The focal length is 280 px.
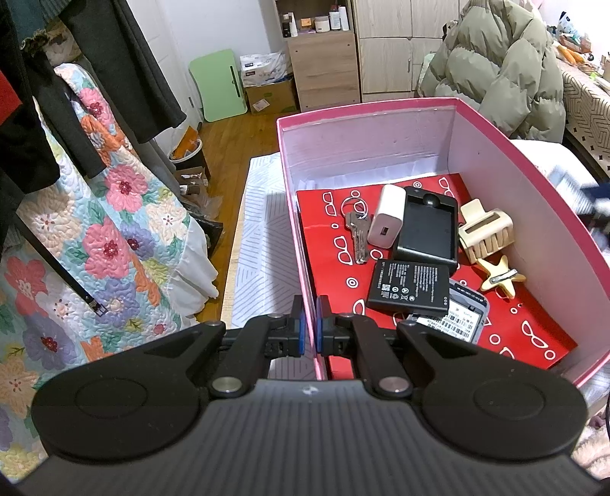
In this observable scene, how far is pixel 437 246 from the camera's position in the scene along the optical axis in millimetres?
230

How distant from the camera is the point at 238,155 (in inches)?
69.48

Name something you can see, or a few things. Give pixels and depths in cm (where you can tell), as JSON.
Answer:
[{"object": "black battery", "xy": [408, 286], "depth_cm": 20.7}, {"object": "cream clip", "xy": [486, 232], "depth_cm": 21.4}, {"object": "pink box", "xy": [305, 237]}, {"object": "quilt", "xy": [106, 229], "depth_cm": 57.1}, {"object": "black case", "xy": [428, 232], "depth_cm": 24.0}, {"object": "pale yellow star", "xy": [497, 276], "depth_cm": 20.4}]

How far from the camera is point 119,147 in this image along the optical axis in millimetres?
684

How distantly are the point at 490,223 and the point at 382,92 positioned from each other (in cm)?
195.1

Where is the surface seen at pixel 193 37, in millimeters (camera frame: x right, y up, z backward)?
(-888, 1541, -1675)

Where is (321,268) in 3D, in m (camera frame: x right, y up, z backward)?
(0.011, -0.026, -0.227)

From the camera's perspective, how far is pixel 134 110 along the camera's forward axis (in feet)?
2.21

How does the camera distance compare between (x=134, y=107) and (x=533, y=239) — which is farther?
(x=134, y=107)

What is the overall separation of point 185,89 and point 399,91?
1663 mm

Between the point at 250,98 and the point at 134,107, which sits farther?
the point at 250,98

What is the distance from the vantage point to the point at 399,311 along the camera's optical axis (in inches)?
7.90

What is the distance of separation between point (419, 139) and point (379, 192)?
3.14 inches

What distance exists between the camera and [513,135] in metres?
0.77

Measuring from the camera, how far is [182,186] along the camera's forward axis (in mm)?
1322

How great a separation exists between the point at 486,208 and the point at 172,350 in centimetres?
29.7

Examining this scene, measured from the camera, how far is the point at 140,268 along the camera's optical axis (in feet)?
2.26
